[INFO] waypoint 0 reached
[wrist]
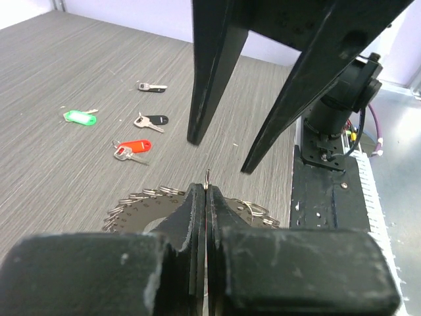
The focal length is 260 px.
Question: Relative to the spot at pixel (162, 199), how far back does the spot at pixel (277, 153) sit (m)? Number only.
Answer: 0.258

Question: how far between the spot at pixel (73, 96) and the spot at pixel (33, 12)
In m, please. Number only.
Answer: 0.430

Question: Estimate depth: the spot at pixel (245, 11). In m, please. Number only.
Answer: 0.122

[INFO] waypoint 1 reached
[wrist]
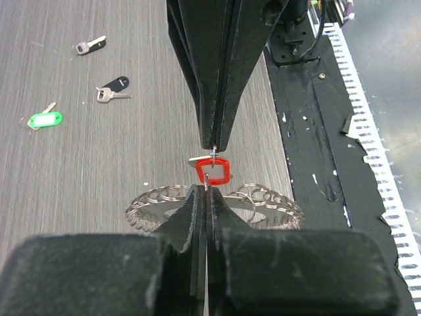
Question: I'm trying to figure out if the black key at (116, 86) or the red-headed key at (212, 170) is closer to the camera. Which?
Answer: red-headed key

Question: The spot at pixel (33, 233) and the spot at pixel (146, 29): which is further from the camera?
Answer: spot at pixel (146, 29)

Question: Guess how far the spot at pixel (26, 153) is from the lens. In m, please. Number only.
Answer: 0.377

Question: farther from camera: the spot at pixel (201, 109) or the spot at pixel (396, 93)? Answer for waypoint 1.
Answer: spot at pixel (396, 93)

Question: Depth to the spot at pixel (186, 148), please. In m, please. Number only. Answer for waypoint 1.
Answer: 0.359

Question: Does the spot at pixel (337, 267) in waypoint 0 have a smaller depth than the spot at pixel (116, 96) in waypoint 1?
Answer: yes

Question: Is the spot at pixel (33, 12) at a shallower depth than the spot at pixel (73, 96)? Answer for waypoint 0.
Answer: no

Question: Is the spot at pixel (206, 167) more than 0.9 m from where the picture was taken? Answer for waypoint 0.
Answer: no

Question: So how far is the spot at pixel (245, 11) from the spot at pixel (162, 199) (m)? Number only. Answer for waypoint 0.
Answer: 0.113

